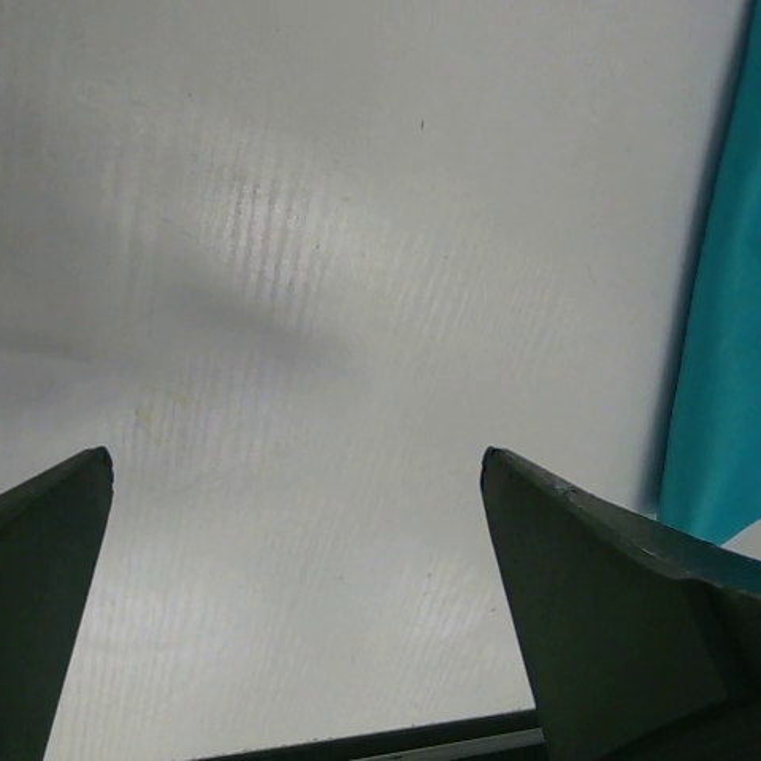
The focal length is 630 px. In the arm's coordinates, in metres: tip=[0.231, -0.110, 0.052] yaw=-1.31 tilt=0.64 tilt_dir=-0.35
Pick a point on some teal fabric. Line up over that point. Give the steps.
Teal fabric: pixel (736, 436)
Going straight down, the gripper lands at: (232, 396)
Offset right in the picture: about 0.220 m
Offset up in the picture: about -0.048 m
Picture right, in the arm's axes = (cos(yaw), sin(yaw)) = (cos(-1.31), sin(-1.31)) = (0.258, -0.966)
Picture up, in the arm's axes = (-sin(yaw), cos(yaw)) = (0.966, 0.258)
Move = offset right * picture right + offset up * picture up = 0.220 * (0.258, -0.966) + (-0.048) * (0.966, 0.258) = (0.010, -0.225) m
New position = tip + move = (0.231, -0.110) + (0.010, -0.225) = (0.241, -0.335) m
Distance to move = sqrt(0.010^2 + (-0.225)^2) = 0.225 m
Lined up already (within 0.02 m)? 0.225 >= 0.02, so no
